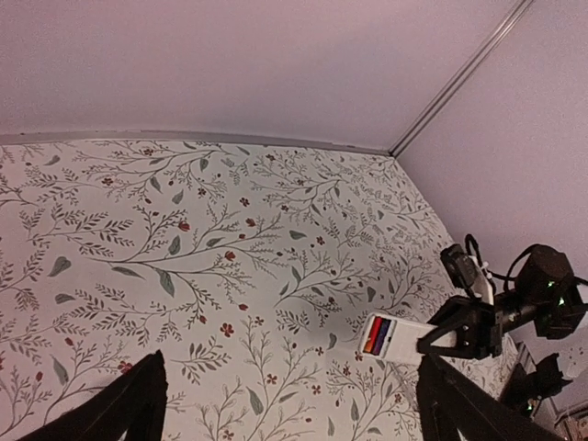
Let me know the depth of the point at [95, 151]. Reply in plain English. From the lens, the point at [95, 151] is about 398 millimeters away.
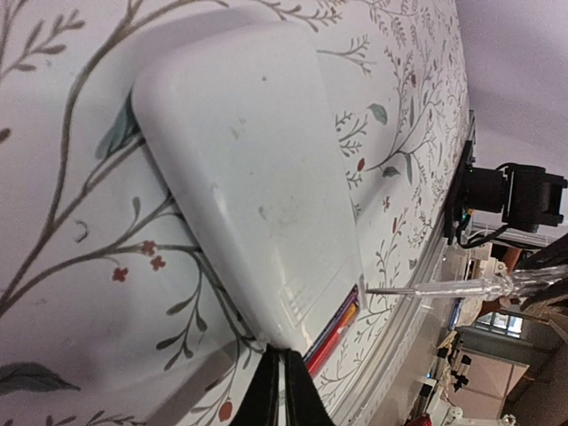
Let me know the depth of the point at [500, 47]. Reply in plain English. From the lens, the point at [500, 47] is about 374 millimeters away.
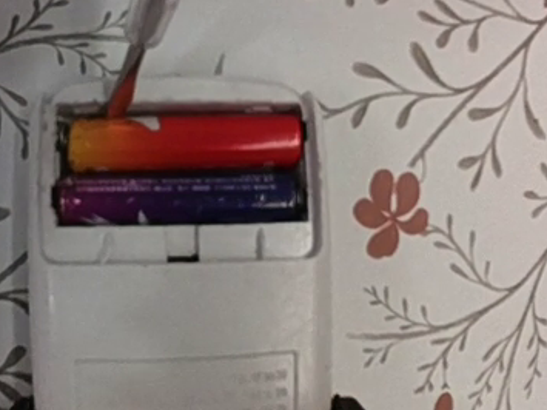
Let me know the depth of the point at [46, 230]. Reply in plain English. From the lens, the point at [46, 230] is about 82 millimeters away.
